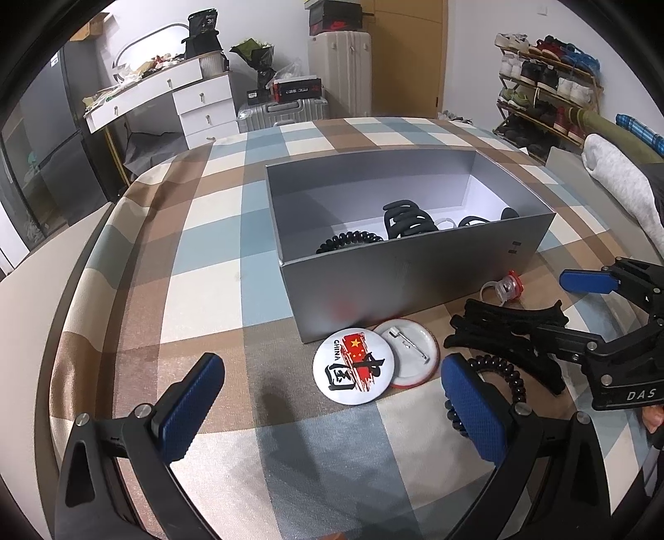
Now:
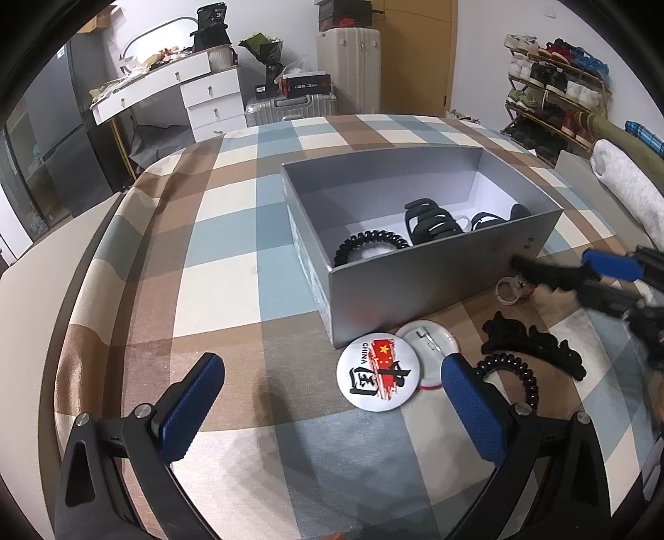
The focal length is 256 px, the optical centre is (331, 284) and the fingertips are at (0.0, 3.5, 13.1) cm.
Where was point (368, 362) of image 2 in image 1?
[342, 358]
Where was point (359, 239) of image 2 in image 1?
[340, 239]
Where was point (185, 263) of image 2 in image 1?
[172, 271]
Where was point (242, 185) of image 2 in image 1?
[229, 192]
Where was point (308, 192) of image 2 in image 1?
[289, 193]
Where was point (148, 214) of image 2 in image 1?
[138, 223]
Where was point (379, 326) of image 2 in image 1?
[355, 323]
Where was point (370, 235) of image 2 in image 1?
[351, 235]
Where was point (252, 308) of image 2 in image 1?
[235, 314]
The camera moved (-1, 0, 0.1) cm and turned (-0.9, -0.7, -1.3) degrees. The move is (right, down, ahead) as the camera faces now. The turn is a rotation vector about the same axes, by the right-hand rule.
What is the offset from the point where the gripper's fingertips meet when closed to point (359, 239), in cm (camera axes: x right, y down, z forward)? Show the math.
Match in image 1: (340, 239)
Lens distortion: small
With the camera's turn undone = (340, 239) rotated by (0.9, 0.7, 1.3) degrees = (344, 235)
Shift in x = 344 - 359 = -15 px
Pixels from centre = 344 - 331 = 13 px
Depth = (focal length * move right - pixels from centre * move ahead) / shift = (256 * (-1) - 13 * 0.1) / (-15) = (-256 - 1.3) / (-15) = -257.3 / (-15) = 17.2 cm
Right of the camera = (x - centre x) * depth / focal length = (359 - 331) * 17.2 / 256 = 1.9 cm
Down from the camera = (y - centre y) * depth / focal length = (239 - 284) * 17.2 / 256 = -3.0 cm
Offset = (right, down, depth) - fingertips = (1.9, -3.0, 17.2) - (0.0, 3.5, 13.1) = (1.9, -6.5, 4.1) cm
Between the fingers? no
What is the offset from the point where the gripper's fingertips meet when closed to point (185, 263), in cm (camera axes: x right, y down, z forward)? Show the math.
Match in image 1: (172, 271)
Lens distortion: too large to triangulate
Depth ~ 18.4 cm
Right of the camera ~ -12.0 cm
Down from the camera ~ -1.6 cm
Offset = (right, down, depth) - fingertips = (-12.0, -1.6, 18.4) - (0.0, 3.5, 13.1) = (-12.0, -5.1, 5.3) cm
Between the fingers? no
